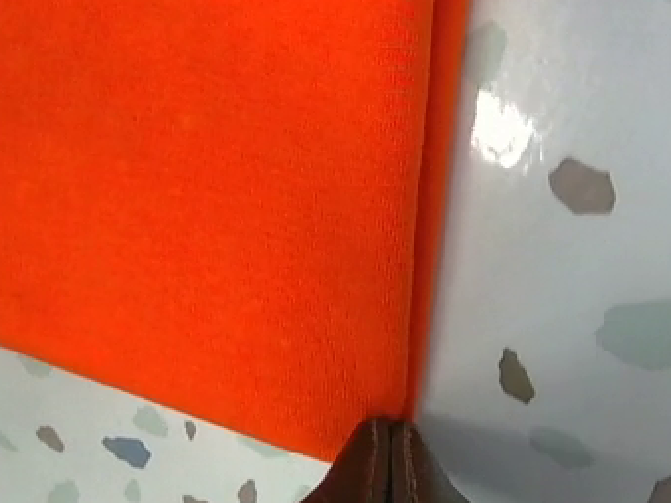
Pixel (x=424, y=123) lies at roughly 12.6 centimetres from the camera.
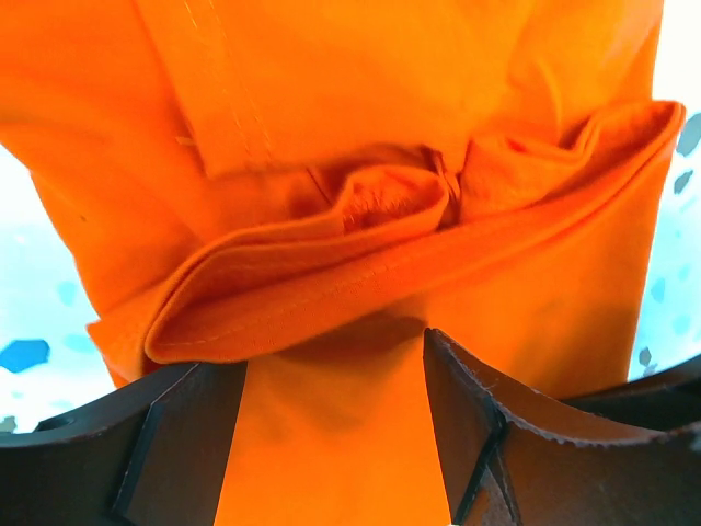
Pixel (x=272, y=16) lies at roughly 10.6 centimetres from the camera.
